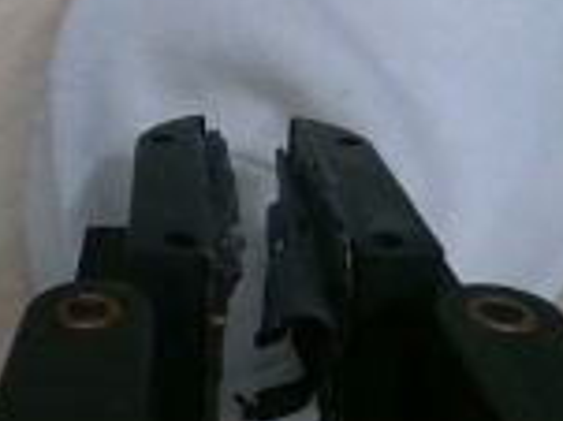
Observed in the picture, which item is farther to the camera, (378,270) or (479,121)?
(479,121)

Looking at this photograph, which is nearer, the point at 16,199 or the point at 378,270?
the point at 378,270

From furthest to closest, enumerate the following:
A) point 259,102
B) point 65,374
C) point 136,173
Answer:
point 259,102 → point 136,173 → point 65,374

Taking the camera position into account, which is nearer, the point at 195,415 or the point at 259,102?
the point at 195,415

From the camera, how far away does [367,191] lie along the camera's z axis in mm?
81

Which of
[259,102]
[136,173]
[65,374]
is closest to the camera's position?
[65,374]

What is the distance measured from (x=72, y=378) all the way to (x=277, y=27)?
0.059 meters

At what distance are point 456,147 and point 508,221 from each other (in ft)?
0.038

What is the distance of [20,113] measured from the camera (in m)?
0.108

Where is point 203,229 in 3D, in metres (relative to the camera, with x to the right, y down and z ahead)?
(-0.007, 0.002, 0.074)

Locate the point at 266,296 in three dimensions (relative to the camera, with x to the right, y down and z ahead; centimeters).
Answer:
(-0.2, 0.9, 8.3)

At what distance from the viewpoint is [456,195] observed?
0.108m

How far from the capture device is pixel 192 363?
0.072 m

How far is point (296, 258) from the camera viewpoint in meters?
0.084

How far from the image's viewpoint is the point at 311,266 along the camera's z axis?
0.274ft

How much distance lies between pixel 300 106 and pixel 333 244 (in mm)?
31

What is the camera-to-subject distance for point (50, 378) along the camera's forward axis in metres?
0.060

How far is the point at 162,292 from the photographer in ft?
0.235

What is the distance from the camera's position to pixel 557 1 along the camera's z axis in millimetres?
133

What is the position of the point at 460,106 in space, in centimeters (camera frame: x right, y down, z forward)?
(2.4, -1.5, 11.5)

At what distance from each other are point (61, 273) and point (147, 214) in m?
0.031
